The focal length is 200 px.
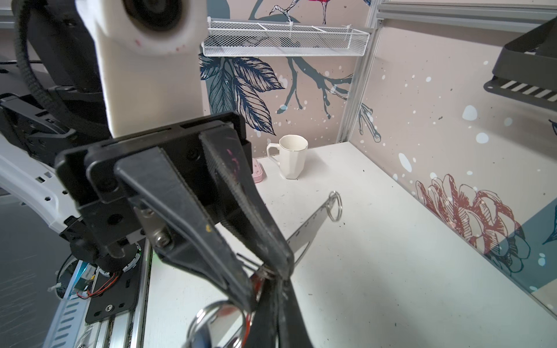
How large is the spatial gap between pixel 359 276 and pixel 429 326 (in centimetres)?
12.9

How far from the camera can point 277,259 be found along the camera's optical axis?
8.5 centimetres

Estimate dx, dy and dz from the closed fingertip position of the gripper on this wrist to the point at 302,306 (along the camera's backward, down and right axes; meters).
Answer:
(-0.266, 0.184, 0.046)

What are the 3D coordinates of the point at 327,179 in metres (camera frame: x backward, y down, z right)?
(-0.629, 0.025, 0.161)

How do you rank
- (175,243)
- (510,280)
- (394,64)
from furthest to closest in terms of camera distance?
1. (394,64)
2. (510,280)
3. (175,243)

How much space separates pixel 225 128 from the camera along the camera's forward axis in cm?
11.6

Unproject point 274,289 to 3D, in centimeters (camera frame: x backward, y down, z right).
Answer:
(-8.1, 4.6, -0.1)

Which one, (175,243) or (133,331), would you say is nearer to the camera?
(175,243)

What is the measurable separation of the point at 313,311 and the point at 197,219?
0.365 m

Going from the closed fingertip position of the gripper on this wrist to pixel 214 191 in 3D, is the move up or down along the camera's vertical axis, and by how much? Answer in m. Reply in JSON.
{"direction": "up", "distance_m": 0.039}

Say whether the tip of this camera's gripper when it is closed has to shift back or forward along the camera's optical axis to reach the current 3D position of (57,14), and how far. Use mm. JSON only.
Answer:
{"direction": "forward", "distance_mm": 23}

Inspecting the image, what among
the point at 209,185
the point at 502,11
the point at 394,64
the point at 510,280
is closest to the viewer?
the point at 209,185

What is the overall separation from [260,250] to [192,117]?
86 mm

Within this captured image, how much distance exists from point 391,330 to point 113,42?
481 mm

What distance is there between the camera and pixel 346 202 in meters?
0.559

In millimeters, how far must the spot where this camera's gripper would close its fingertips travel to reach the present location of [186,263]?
47

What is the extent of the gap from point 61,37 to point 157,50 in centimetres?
10.3

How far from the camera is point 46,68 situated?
14.3cm

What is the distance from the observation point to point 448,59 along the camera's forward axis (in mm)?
490

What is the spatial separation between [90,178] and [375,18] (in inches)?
31.28

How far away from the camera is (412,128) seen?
1.977 ft

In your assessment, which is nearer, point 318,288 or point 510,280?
point 318,288

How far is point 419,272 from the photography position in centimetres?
42.0

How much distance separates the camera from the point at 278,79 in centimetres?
63.9

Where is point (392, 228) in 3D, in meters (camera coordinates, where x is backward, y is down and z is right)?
(-0.501, 0.137, 0.293)

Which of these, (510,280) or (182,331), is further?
(510,280)

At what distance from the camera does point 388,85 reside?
65.1 centimetres
